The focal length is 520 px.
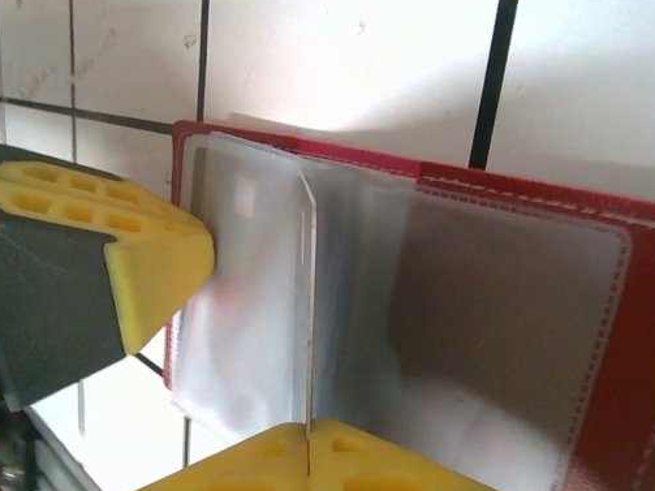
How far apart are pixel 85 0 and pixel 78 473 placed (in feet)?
0.835

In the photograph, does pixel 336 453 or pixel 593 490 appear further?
pixel 593 490

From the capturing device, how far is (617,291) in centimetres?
9.4

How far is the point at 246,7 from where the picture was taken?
152 millimetres

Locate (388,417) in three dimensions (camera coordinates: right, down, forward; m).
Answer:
(0.015, 0.043, 0.129)

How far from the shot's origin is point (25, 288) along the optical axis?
0.121 m

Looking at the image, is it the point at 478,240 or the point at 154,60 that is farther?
the point at 154,60

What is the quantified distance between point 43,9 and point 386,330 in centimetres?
23.3

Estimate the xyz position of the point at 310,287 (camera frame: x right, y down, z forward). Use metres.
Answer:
(-0.004, 0.010, 0.123)

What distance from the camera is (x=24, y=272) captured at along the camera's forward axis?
0.390 feet

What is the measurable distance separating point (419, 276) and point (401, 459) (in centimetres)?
5.2

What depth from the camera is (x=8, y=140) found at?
0.297 metres

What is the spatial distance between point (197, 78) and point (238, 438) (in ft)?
0.392

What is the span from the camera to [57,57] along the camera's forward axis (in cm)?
23.8

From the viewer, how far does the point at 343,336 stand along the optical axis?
0.133m

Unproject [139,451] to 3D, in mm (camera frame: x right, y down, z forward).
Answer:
(-89, 97, 235)

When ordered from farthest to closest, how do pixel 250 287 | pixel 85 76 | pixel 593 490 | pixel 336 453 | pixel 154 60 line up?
pixel 85 76 → pixel 154 60 → pixel 250 287 → pixel 593 490 → pixel 336 453

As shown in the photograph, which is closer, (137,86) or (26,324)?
(26,324)

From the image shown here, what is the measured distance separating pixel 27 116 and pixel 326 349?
23.3 centimetres

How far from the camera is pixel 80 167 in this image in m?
0.158

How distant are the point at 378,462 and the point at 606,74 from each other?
0.255 ft

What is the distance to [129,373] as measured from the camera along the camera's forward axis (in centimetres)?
23.2

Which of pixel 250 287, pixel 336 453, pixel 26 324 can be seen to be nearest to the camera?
pixel 336 453
